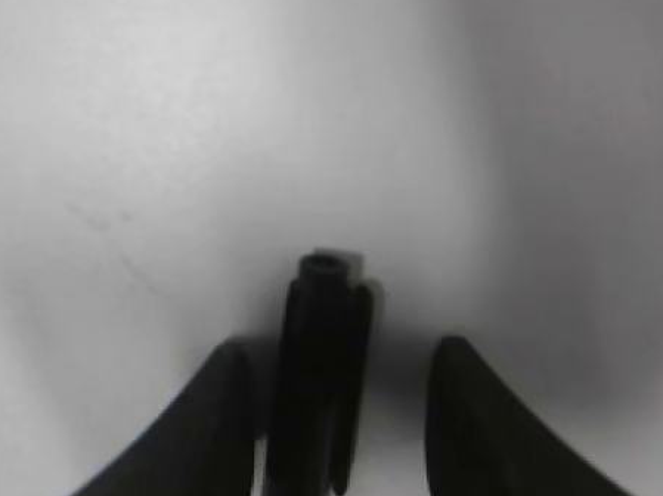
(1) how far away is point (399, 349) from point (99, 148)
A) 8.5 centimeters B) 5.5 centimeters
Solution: B
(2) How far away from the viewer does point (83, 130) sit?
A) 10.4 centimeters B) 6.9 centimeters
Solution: A
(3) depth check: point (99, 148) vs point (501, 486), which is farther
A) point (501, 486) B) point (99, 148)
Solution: B
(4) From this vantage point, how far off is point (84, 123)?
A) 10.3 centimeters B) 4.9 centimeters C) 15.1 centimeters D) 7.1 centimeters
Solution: A
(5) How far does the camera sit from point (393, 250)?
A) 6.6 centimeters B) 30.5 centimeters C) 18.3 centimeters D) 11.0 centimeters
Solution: D
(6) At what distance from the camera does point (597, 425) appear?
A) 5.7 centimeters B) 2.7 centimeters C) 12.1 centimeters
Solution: C
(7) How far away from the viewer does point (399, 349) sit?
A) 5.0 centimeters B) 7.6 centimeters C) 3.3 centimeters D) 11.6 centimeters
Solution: D
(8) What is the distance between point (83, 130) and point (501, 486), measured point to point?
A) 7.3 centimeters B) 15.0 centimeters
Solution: A
